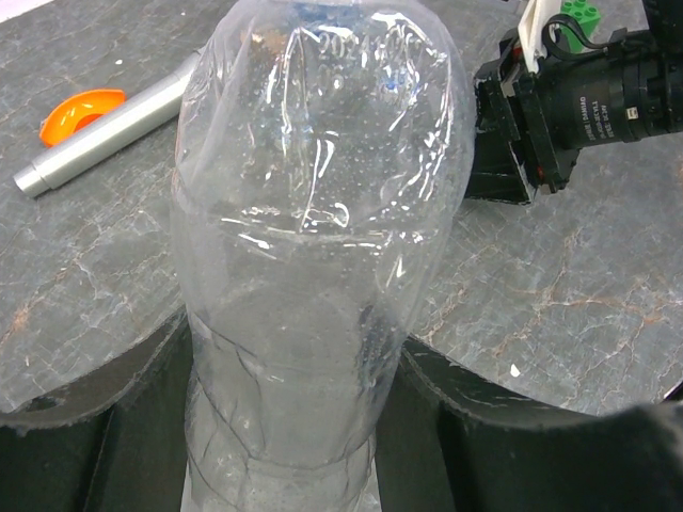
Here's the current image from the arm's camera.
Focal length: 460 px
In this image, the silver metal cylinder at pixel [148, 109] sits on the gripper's left.
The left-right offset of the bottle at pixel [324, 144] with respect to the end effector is 1.0 cm to the right.
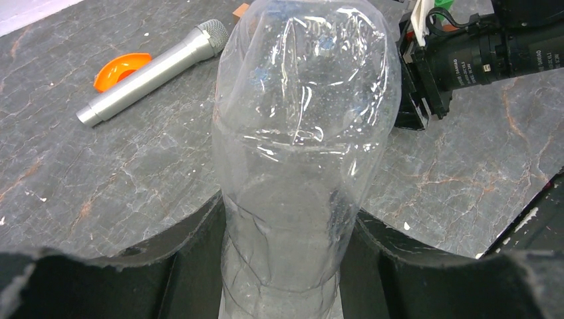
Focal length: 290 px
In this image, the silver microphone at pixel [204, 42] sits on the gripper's left.
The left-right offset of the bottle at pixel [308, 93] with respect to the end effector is 1.0 cm to the right.
